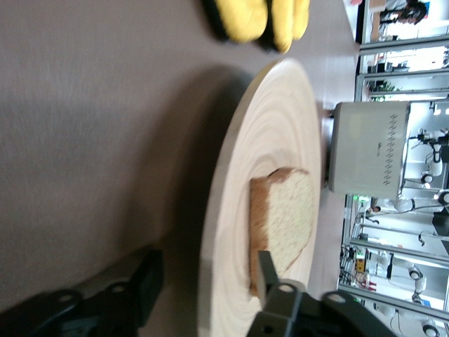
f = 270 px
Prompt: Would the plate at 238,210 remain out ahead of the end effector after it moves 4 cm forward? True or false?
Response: True

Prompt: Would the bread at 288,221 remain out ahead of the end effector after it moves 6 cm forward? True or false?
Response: True

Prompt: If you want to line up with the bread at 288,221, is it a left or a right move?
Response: right

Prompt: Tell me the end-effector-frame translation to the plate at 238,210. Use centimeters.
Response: right by 2.1, then up by 2.2, then forward by 7.1

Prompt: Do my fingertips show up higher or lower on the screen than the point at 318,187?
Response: Lower

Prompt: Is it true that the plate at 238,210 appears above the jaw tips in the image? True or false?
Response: True

